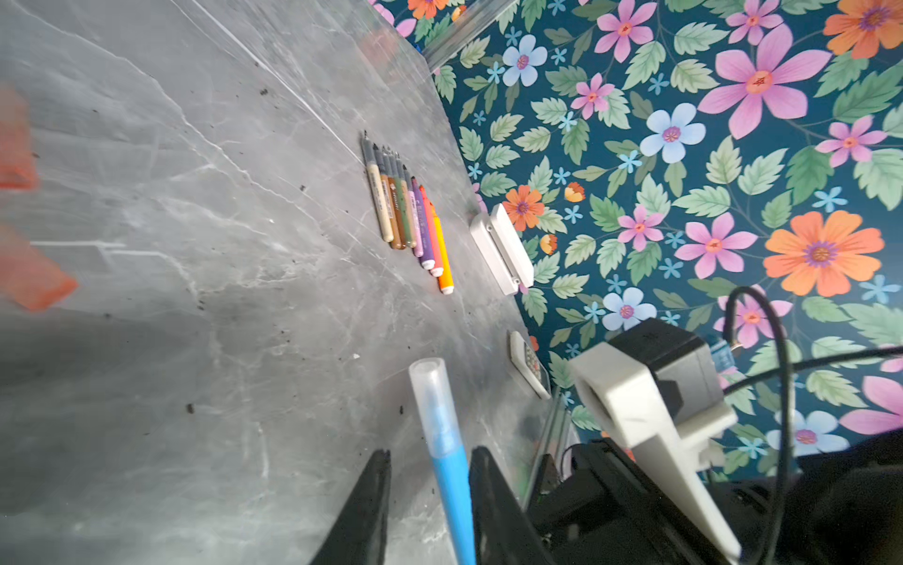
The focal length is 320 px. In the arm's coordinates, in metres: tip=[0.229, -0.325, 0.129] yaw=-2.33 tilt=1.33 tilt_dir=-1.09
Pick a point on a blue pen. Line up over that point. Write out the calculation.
Blue pen: at (452, 479)
Where the gripper would land: (430, 468)
Error right in the image: about 0.039 m
Error up in the image: about 0.005 m, after correcting for the viewing angle (in raw pixels, the point is below the landing spot)
Image right, in the arm's axes = (cos(yaw), sin(yaw)) = (cos(-2.33), sin(-2.33)) = (-0.688, -0.725)
Image up, in the arm's axes = (-sin(yaw), cos(yaw)) = (0.725, -0.688)
Move = error right * image right + error up * image up = 0.039 * (-0.688, -0.725) + 0.005 * (0.725, -0.688) = (-0.023, -0.032) m
New position = tip + move = (0.229, -0.325) + (-0.023, -0.032) = (0.206, -0.357) m
Length of the move = sqrt((-0.023)^2 + (-0.032)^2) = 0.039 m
Lined up before moving (within 0.02 m)? 0.039 >= 0.02, so no
